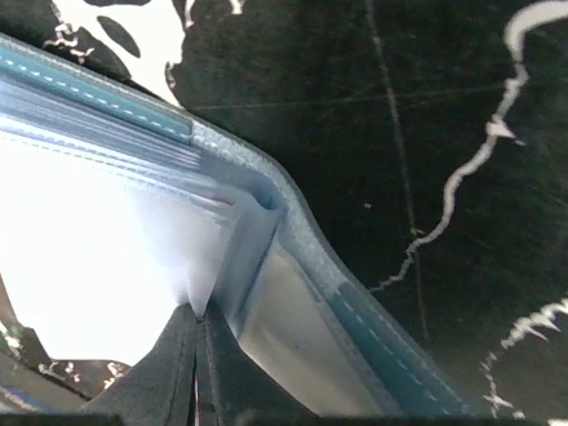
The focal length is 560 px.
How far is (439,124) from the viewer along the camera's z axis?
0.292ft

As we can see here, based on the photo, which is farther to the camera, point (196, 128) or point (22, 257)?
point (22, 257)

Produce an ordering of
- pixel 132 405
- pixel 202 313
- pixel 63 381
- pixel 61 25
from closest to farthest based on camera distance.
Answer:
pixel 132 405 → pixel 61 25 → pixel 202 313 → pixel 63 381

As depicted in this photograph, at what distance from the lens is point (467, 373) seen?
13.2 cm

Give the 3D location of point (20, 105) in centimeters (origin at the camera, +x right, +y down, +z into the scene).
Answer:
(-5.4, -2.2, 10.8)

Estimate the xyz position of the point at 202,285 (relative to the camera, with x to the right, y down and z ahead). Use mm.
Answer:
(-19, 17, 125)

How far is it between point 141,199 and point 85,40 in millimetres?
32

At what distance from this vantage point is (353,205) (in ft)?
0.36

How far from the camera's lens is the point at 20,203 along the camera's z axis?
0.427 ft

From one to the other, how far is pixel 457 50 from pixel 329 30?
0.02 metres

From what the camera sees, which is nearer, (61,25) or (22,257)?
(61,25)

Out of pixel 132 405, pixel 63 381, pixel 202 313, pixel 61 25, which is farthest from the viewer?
pixel 63 381

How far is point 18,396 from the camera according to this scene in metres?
0.38

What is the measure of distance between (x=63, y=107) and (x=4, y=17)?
0.075 feet

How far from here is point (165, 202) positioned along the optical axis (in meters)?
0.11

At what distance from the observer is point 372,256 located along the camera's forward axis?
116mm

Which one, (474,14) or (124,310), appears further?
(124,310)

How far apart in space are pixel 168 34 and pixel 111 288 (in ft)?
0.24

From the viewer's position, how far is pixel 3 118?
0.361ft

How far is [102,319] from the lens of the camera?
0.16 metres

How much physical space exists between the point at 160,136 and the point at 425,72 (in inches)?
1.97

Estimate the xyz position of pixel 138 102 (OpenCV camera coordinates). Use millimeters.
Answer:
(-28, -21, 106)

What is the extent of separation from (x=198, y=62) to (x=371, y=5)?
32 mm
